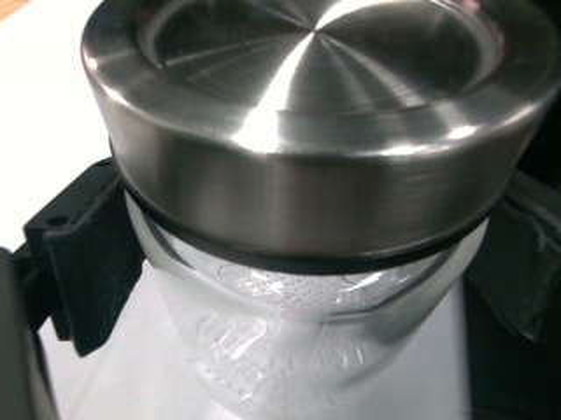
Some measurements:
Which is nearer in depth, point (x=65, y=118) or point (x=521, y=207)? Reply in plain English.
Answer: Looks like point (x=521, y=207).
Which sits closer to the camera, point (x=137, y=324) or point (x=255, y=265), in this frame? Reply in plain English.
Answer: Looks like point (x=255, y=265).
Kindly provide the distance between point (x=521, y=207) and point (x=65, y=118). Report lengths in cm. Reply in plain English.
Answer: Estimated: 36.6 cm.
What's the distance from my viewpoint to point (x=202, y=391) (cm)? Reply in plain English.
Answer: The camera is 20.5 cm from point (x=202, y=391).
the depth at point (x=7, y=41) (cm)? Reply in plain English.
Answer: It's about 41.4 cm away.
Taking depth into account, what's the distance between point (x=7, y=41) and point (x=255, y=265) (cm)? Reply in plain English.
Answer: About 50.2 cm, straight-line.
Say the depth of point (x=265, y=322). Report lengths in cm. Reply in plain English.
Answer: It's 7.3 cm away.
